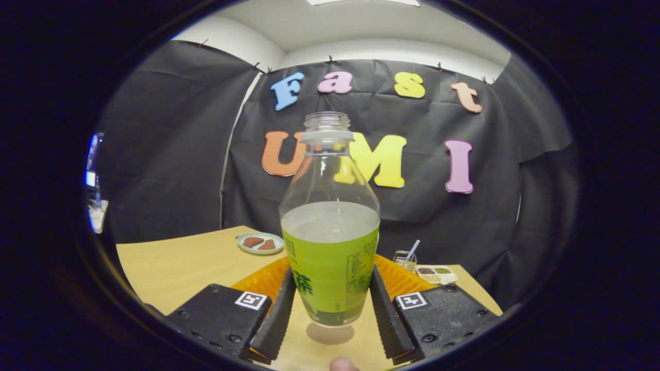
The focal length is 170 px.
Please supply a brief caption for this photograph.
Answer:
Gripper jaws around a green-labelled bottle
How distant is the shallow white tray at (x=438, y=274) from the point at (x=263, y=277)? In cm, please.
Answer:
62.2
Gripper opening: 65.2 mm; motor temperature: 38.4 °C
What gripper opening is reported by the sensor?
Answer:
65.2 mm
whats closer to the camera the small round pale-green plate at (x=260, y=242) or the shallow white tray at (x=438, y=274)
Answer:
shallow white tray
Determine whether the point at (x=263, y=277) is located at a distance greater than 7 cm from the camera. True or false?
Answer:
True.
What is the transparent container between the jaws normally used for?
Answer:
Holding a beverage
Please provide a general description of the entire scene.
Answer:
A clear plastic bottle with a green label stands between the two dark jaws of a gripper, above a light wooden table. A round plate with brown items and a few other small objects rest on the table. Behind it, black drapes carry large colourful letters.
